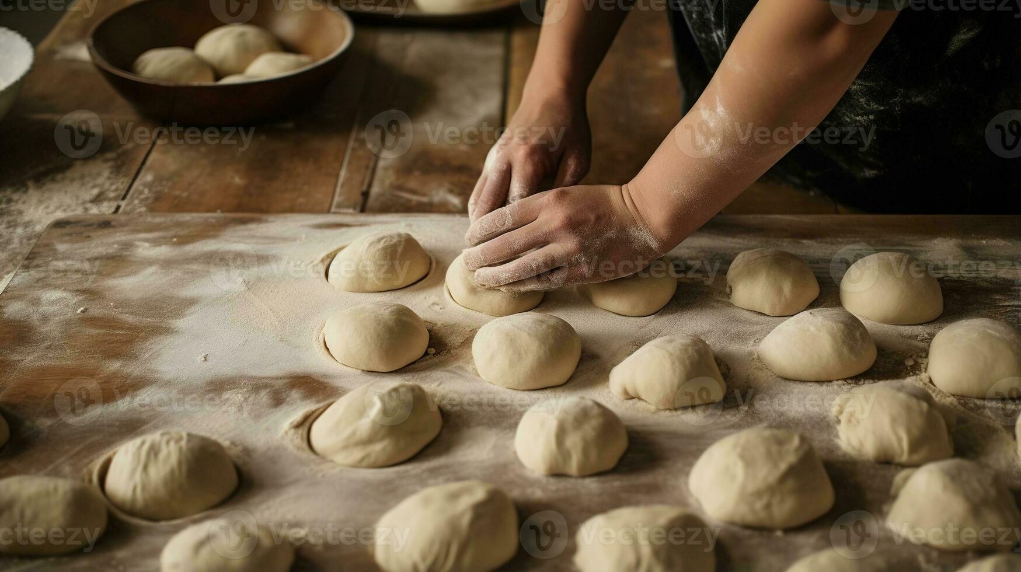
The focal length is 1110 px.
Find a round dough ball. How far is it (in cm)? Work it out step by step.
Location: (762, 480)
Edge pixels: (690, 474), (832, 486)
Apparent span = sqrt((832 - 690)**2 + (486 - 474)**2) = 143 px
Physical span ~ 10.0 cm
Depth = focal length * physical span / apparent span = 1110 * 10.0 / 143 = 77.6 cm
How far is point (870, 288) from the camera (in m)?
0.947
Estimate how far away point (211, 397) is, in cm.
88.3
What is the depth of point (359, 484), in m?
0.808
